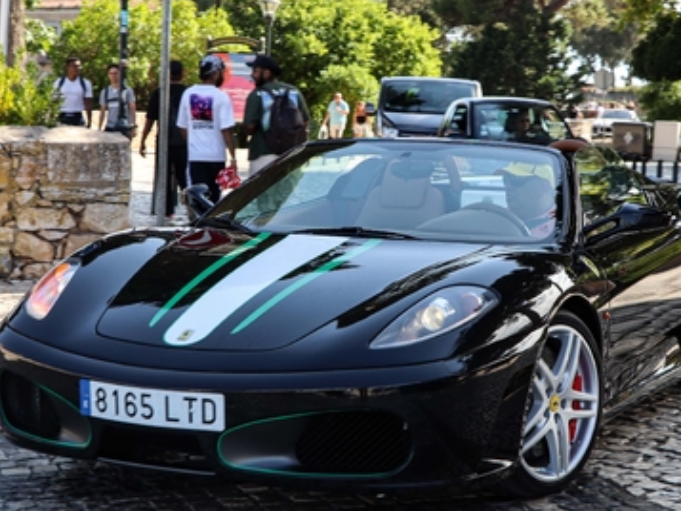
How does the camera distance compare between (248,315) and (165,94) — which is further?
(165,94)

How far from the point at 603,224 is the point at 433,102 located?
2058 cm

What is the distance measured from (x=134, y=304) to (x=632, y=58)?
105 feet

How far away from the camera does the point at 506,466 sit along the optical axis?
171 inches

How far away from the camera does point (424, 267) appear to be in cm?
466

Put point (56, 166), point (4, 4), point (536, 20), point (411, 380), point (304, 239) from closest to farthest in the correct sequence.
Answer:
point (411, 380) → point (304, 239) → point (56, 166) → point (4, 4) → point (536, 20)

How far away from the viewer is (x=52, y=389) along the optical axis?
4.33m

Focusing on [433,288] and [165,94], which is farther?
[165,94]

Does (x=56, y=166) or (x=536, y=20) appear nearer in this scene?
(x=56, y=166)

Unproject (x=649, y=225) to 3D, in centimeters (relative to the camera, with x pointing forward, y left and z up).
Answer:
(574, -125, 12)

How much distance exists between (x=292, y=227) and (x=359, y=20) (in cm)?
3826

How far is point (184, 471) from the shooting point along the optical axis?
4.14 m

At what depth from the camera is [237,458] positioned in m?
4.08

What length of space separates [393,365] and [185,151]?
996 cm

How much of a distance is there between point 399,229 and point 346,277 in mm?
705

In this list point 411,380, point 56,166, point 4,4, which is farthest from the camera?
point 4,4

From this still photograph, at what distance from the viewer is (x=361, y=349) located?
413cm

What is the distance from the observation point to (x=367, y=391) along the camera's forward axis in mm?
4026

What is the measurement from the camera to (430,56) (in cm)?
4569

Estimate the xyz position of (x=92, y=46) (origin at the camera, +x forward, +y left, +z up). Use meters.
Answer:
(36.40, 6.33, 5.33)

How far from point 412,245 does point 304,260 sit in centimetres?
43

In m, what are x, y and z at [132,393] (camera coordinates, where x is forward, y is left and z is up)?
(4.14, 0.61, -0.40)

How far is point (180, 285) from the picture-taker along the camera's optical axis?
4.67m
